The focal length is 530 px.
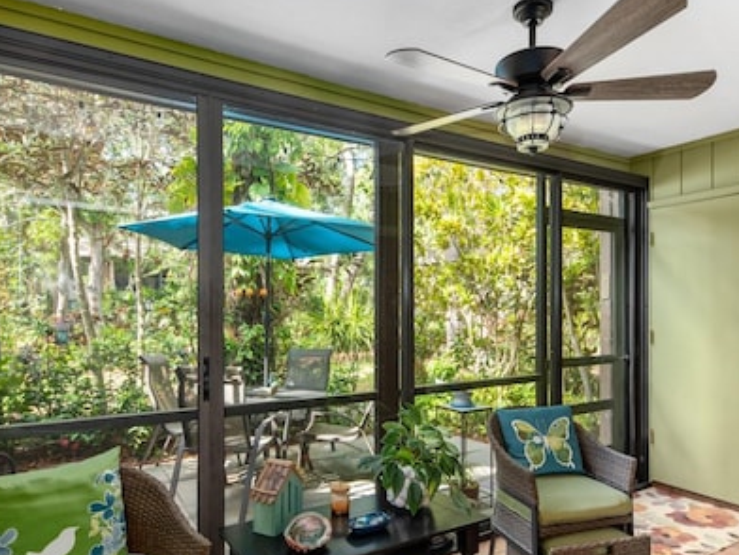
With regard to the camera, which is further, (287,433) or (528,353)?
(528,353)

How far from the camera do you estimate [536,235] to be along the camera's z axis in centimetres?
389

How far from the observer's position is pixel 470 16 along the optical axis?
232cm

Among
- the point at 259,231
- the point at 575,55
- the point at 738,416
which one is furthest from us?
the point at 738,416

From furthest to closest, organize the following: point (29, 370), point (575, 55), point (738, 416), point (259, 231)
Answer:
point (738, 416)
point (259, 231)
point (29, 370)
point (575, 55)

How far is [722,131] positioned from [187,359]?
3.93m

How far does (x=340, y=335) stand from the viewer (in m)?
2.95

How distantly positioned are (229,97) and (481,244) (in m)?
1.95

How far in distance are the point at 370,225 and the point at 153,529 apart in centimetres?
187

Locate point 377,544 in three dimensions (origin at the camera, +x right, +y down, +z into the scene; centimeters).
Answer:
(3, 108, 206)

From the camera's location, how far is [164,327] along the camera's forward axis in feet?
8.03

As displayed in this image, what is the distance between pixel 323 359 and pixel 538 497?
1.29m

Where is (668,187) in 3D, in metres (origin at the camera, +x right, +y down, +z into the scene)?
(2.40, -0.71, 4.31)

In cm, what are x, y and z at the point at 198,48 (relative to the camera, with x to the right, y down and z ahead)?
(-80, -106, 256)

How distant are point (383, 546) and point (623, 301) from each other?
3.26 meters

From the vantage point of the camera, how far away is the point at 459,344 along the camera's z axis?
3510mm

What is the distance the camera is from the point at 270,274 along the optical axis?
8.96 feet

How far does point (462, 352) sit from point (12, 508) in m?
2.58

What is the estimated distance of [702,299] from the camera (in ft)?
13.2

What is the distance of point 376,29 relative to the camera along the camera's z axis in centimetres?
243

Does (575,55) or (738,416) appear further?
(738,416)

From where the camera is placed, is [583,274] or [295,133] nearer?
[295,133]

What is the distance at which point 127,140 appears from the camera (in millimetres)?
2449
